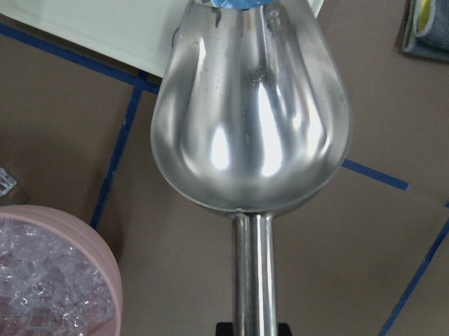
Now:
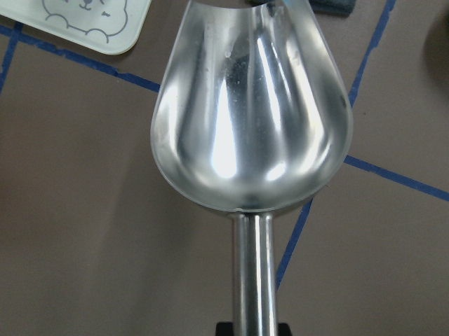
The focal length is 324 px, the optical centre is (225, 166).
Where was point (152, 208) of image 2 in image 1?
[279, 259]
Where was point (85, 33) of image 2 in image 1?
hidden
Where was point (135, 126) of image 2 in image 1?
hidden
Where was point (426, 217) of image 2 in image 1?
out of view
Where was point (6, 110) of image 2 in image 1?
[131, 165]
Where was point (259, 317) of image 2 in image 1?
moved
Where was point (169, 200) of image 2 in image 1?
[296, 252]
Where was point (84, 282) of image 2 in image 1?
[209, 323]
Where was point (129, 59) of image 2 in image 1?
hidden
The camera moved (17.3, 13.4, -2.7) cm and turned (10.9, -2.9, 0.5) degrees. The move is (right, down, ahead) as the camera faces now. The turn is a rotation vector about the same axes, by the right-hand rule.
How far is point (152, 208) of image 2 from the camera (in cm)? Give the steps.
Same point in image 1: (279, 259)
Lens distortion: small
With the camera's turn undone = (279, 259) rotated by (-10.9, 2.9, -0.5) degrees = (302, 331)
Shift in x = 302 − 152 = 150 px
Pixels from centre = 302 − 225 = 77 px
Depth = (focal length × move right − pixels from centre × move ahead) ÷ shift = (324 × 17.3 − 77 × (-2.7)) ÷ 150 = (5605.2 − (-207.9)) ÷ 150 = 5813.1 ÷ 150 = 38.8 cm
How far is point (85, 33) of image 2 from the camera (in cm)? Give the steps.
Same point in image 1: hidden, so can't triangulate
Depth by eye ≈ 37.4 cm
